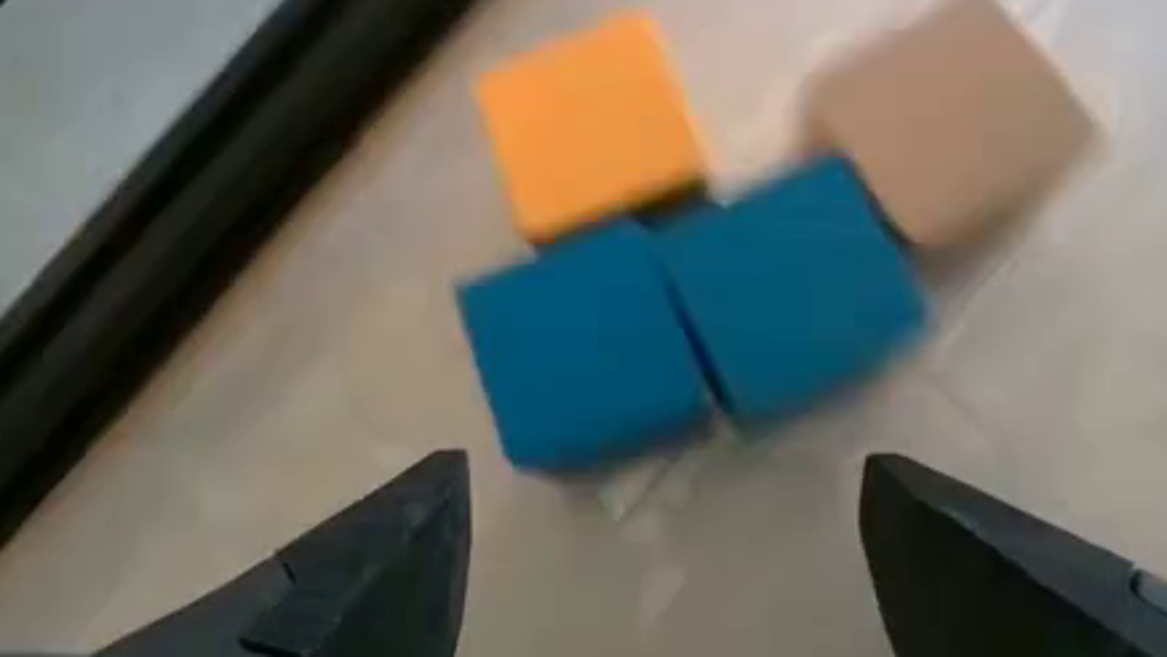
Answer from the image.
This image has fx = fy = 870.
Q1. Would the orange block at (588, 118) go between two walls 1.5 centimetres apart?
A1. No

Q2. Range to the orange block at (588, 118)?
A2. It's about 13.0 centimetres away.

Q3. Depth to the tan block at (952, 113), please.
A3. The tan block at (952, 113) sits about 12.4 centimetres away.

